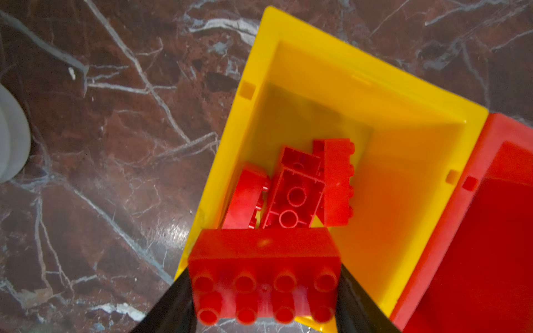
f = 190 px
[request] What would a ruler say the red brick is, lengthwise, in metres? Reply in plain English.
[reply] Around 0.058 m long.
